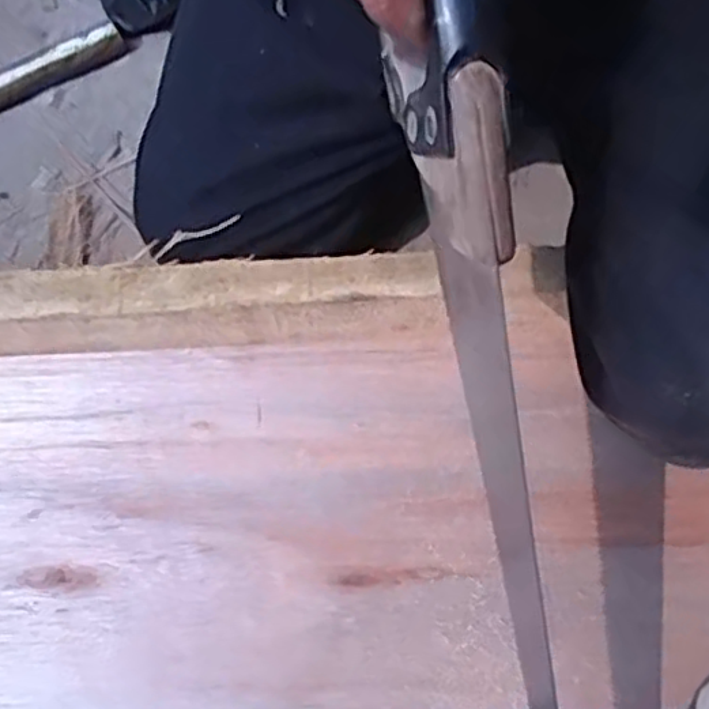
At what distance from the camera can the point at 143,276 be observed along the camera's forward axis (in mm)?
517

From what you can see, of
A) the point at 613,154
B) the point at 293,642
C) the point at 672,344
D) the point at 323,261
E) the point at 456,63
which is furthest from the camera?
the point at 323,261

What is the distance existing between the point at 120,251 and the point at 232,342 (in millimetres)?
159

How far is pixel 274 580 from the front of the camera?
0.488 m

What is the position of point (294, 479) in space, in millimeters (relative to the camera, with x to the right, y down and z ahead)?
(-40, 86, 513)

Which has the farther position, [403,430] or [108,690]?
[403,430]

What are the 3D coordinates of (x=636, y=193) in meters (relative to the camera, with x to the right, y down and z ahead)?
(0.140, -0.076, 0.402)

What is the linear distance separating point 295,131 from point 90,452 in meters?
0.247

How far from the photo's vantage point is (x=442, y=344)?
554 mm

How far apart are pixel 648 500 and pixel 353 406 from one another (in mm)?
209

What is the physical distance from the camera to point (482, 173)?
29.8 cm

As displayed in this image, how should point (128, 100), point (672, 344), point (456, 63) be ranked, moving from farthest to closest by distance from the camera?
point (128, 100) → point (672, 344) → point (456, 63)

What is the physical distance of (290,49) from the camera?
484 mm

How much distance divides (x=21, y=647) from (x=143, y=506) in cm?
11.5

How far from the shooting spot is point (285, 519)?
504 millimetres

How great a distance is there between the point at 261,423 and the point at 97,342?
124 mm

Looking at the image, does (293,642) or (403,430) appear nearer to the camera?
(293,642)

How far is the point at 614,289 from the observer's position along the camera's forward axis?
1.295 ft

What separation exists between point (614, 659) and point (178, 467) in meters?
0.310

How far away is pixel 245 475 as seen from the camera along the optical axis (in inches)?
20.28

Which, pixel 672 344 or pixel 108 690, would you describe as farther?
pixel 108 690

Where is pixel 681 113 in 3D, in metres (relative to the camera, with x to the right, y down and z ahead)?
(0.156, -0.111, 0.393)

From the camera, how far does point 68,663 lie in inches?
18.21
